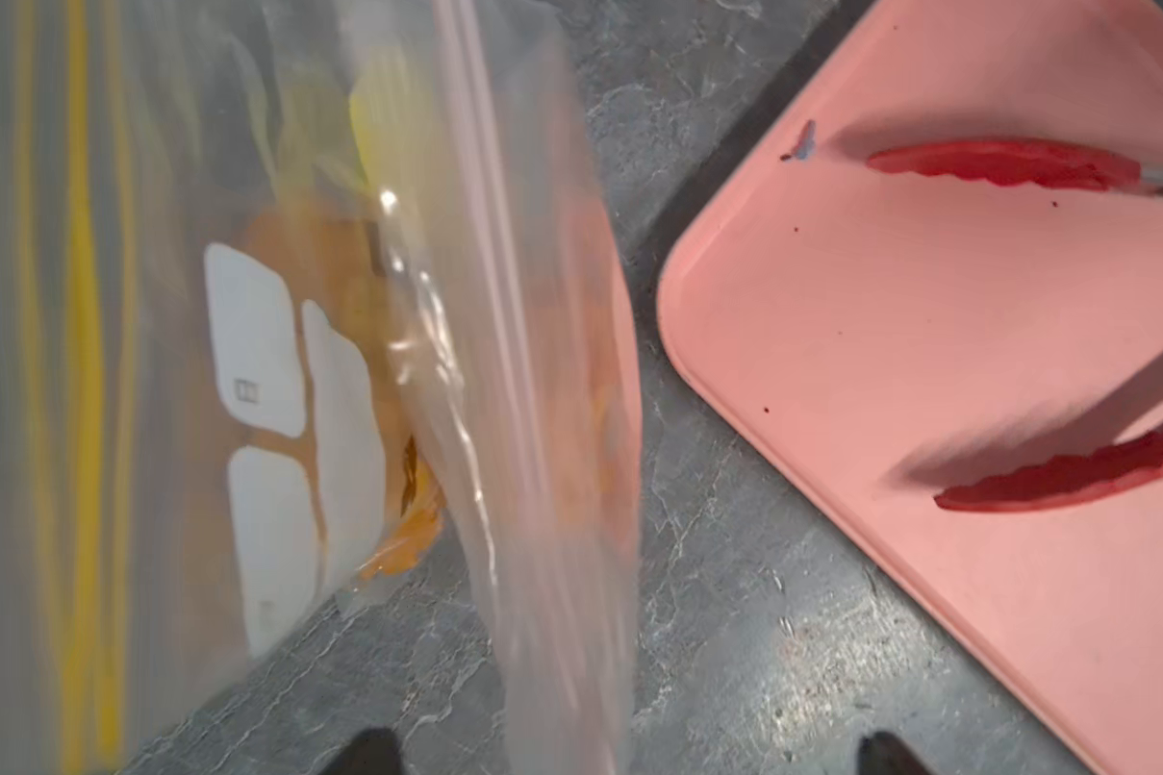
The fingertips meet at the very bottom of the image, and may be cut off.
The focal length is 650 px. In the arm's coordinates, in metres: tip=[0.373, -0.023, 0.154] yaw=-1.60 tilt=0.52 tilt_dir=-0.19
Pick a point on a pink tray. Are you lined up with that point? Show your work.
Pink tray: at (926, 333)
Going straight down, the gripper lands at: (587, 571)
Offset right in the picture: about 0.129 m
Offset up in the picture: about 0.082 m
Picture right, in the arm's axes = (cos(yaw), sin(yaw)) = (cos(-1.60), sin(-1.60)) = (-0.029, -1.000)
Picture up, in the arm's axes = (-sin(yaw), cos(yaw)) = (1.000, -0.029)
Move = offset right * picture right + offset up * picture up = 0.129 * (-0.029, -1.000) + 0.082 * (1.000, -0.029) = (0.078, -0.131) m
Goal = tip + move = (0.373, -0.023) + (0.078, -0.131) = (0.451, -0.154) m
Distance to move = sqrt(0.078^2 + (-0.131)^2) = 0.152 m
Lined up (within 0.02 m)? 0.152 >= 0.02, so no
